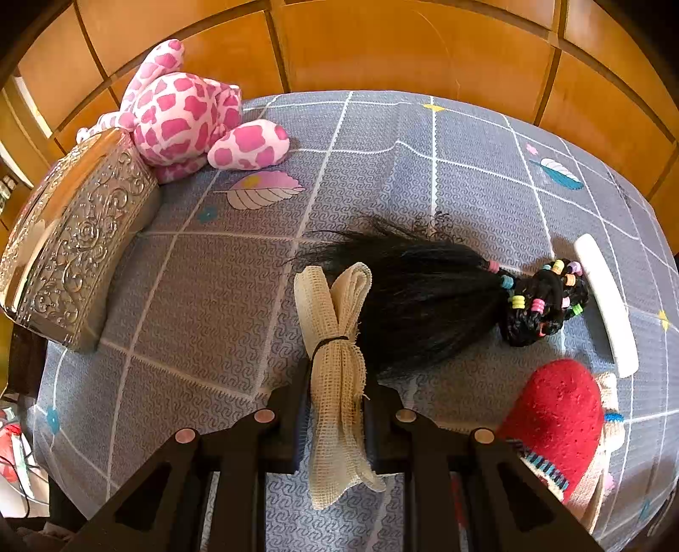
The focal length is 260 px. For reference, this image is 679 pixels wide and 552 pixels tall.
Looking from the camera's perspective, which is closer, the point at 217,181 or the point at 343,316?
the point at 343,316

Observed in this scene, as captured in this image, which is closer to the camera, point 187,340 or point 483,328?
point 483,328

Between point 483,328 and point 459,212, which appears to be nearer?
point 483,328

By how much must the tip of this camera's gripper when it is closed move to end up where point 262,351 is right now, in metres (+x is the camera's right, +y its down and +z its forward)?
(-0.041, -0.004, 0.013)

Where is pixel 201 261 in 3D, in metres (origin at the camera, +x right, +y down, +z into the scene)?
(-0.097, -0.024, 0.174)

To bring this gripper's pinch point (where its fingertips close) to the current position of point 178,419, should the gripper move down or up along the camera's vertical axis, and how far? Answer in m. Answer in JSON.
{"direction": "down", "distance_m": 0.040}

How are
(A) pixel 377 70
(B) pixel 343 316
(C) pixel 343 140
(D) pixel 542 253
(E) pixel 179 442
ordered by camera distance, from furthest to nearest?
1. (A) pixel 377 70
2. (C) pixel 343 140
3. (D) pixel 542 253
4. (B) pixel 343 316
5. (E) pixel 179 442

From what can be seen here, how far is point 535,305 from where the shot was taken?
10.7 centimetres

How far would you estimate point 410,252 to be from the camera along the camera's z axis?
5.45 inches

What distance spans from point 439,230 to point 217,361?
164 mm

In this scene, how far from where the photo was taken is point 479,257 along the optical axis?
0.13 meters

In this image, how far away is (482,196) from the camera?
0.17m

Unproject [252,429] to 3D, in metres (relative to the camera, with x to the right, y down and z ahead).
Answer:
(-0.025, 0.042, 0.070)

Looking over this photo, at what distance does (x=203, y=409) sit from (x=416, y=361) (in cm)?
12.2

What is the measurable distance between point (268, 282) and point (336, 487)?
0.398 ft

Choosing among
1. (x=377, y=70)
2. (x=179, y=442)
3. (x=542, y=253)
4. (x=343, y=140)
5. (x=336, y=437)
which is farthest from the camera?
(x=377, y=70)

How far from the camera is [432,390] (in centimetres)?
12.3

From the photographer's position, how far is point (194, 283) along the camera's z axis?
16.7cm

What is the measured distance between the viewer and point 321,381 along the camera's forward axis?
3.86 inches

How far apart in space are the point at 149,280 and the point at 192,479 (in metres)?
0.18

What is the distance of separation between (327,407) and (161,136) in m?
0.22

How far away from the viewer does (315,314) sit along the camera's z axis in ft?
0.38

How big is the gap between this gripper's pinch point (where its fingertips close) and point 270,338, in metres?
0.04

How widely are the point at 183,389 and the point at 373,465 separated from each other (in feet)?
0.41

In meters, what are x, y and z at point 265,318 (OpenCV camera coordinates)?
(-0.040, 0.014, 0.150)

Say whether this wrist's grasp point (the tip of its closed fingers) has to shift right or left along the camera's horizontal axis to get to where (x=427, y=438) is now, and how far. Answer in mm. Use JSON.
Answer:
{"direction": "right", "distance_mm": 27}

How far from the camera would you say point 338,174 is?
0.20 m
